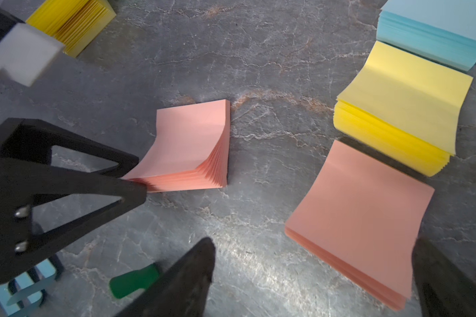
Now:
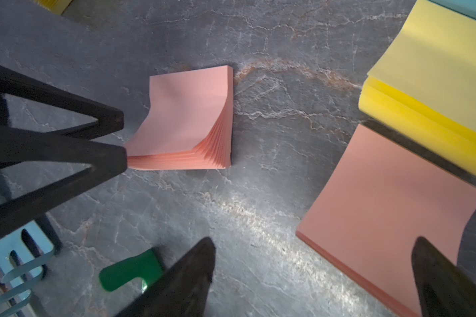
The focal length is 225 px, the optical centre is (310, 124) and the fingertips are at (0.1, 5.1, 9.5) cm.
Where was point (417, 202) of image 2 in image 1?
[384, 201]
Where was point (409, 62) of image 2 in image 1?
[371, 89]
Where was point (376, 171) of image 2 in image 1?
[350, 177]
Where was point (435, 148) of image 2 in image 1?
[396, 156]
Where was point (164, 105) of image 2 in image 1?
[170, 133]
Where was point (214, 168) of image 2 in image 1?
[213, 187]
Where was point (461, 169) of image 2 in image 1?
[417, 172]
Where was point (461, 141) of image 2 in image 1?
[413, 149]
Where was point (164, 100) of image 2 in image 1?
[169, 129]
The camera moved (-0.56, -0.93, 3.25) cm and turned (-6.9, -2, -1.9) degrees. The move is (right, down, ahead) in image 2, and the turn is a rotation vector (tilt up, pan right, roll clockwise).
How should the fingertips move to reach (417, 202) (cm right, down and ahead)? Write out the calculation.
In image 1: (384, 201)
Lens distortion: small
With the camera's turn undone = (384, 201) rotated by (6.9, 2, 1.9) degrees = (388, 175)
Disparity in x = 388 − 417 = -29 px
Pixels from centre = 388 − 310 = 78 px
Depth = (focal length × move right − pixels from centre × move ahead) / disparity = (225 × (-0.56) − 78 × 3.25) / (-29) = (-126 − 253.5) / (-29) = -379.5 / (-29) = 13.1 cm
Right of the camera ≈ 6.2 cm
Down from the camera ≈ 4.2 cm
From the fingertips = (right, down, depth) − fingertips = (6.2, 4.2, 13.1) − (0.1, 5.1, 9.5) = (6.1, -0.9, 3.6) cm
Would closing now pinch that exact spot? no
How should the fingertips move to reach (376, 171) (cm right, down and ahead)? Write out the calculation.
In image 1: (350, 177)
Lens distortion: small
With the camera's turn undone = (350, 177) rotated by (6.9, 2, 1.9) degrees = (356, 151)
Disparity in x = 356 − 376 = -20 px
Pixels from centre = 356 − 310 = 46 px
Depth = (focal length × move right − pixels from centre × move ahead) / disparity = (225 × (-0.56) − 46 × 3.25) / (-20) = (-126 − 149.5) / (-20) = -275.5 / (-20) = 13.8 cm
Right of the camera ≈ 4.1 cm
Down from the camera ≈ 2.7 cm
From the fingertips = (right, down, depth) − fingertips = (4.1, 2.7, 13.8) − (0.1, 5.1, 9.5) = (4.0, -2.4, 4.3) cm
Would closing now pinch that exact spot? no
